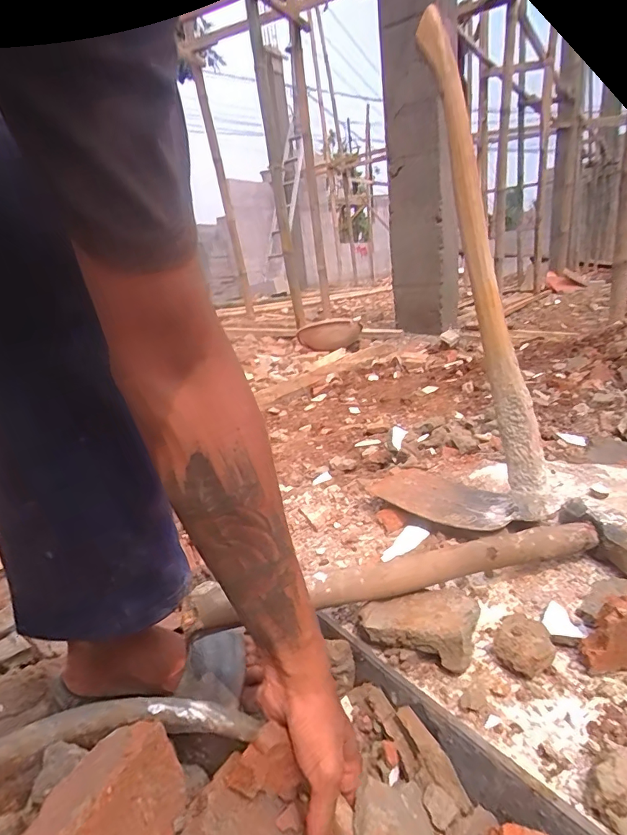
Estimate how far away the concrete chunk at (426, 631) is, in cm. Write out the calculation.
Edges: (360, 610), (473, 653)
Real size ≈ 12.6 cm
Apparent size = √((473 − 360)² + (653 − 610)²) = 121 px
Focal length ≈ 460 px
Depth = focal length × real size ÷ apparent size = 460 × 12.6 ÷ 121 = 47.9 cm
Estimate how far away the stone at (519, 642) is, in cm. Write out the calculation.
Edges: (523, 614), (524, 678)
Real size ≈ 6.2 cm
Apparent size = √((524 − 523)² + (678 − 614)²) = 64 px
Depth = focal length × real size ÷ apparent size = 460 × 6.2 ÷ 64 = 44.6 cm
